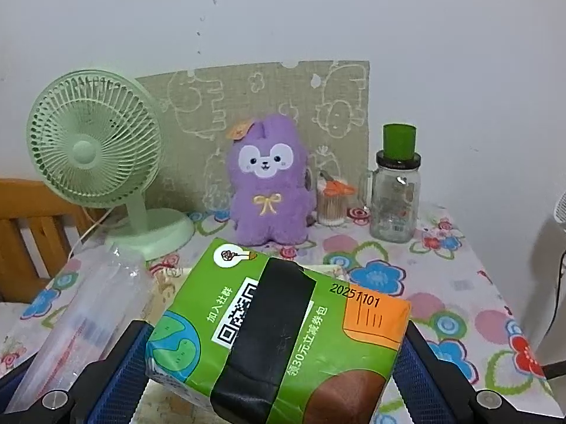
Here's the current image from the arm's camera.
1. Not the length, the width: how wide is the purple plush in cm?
About 12.7 centimeters, judging by the image.
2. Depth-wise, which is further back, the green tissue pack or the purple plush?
The purple plush is further.
